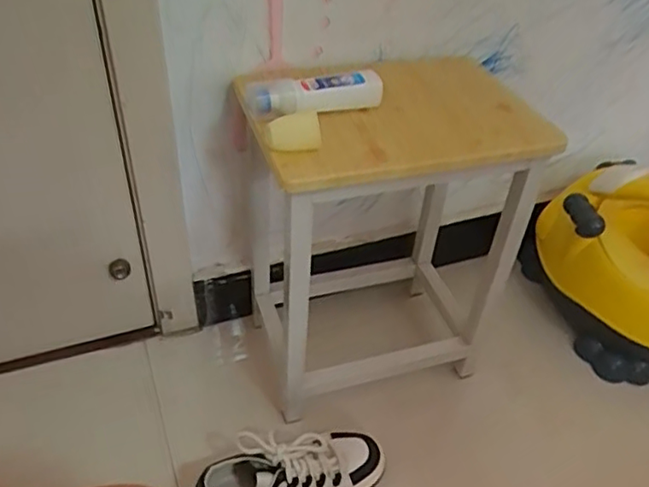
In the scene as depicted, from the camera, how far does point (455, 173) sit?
64.1 centimetres

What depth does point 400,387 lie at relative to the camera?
93.9cm

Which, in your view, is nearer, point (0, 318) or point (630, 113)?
point (0, 318)

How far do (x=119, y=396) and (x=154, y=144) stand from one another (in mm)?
516

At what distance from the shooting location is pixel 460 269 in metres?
1.111

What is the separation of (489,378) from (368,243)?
0.296m

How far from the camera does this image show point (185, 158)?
2.613ft

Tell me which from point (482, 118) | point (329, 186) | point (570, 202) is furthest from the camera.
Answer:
point (570, 202)

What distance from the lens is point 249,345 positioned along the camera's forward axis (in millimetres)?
1029

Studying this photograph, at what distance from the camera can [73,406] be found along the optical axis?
1.002 m

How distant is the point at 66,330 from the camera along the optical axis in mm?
961

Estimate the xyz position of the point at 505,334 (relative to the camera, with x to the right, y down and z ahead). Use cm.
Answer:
(28.3, 14.2, 94.7)

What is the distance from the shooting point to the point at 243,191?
87.4cm

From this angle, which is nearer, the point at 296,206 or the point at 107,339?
the point at 296,206

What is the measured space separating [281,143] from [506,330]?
0.526m

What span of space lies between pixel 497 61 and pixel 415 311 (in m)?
0.446

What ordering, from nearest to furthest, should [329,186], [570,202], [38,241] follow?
[329,186], [38,241], [570,202]

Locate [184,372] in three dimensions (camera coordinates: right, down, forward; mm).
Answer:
(-240, 220, 1034)

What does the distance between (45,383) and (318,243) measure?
1.631 ft

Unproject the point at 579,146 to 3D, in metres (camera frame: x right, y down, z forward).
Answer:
(0.449, -0.171, 1.066)

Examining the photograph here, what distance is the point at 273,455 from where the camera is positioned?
0.738 meters

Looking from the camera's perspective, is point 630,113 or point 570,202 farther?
point 630,113

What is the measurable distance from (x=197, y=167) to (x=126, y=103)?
0.226 m
